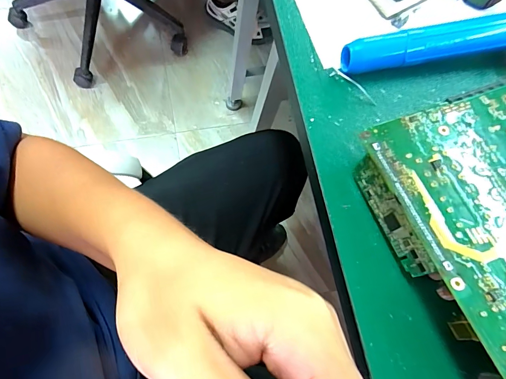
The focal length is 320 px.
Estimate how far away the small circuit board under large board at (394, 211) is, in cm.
22.6
